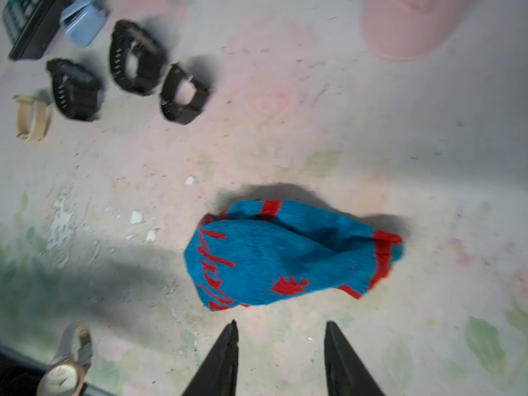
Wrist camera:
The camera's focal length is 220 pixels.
Please give the three-axis offset from the jaws to the chunky black watch at <132, 39>. (in cm) Return JSON. Positive means left and up and forward.
Answer: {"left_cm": 17.7, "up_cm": 13.6, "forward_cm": 26.1}
